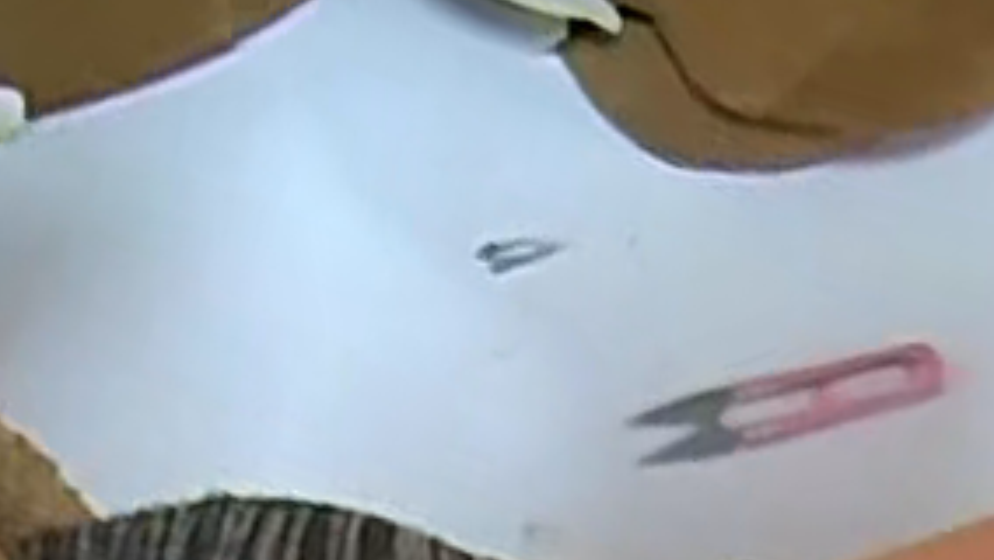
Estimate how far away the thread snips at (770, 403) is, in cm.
66.3
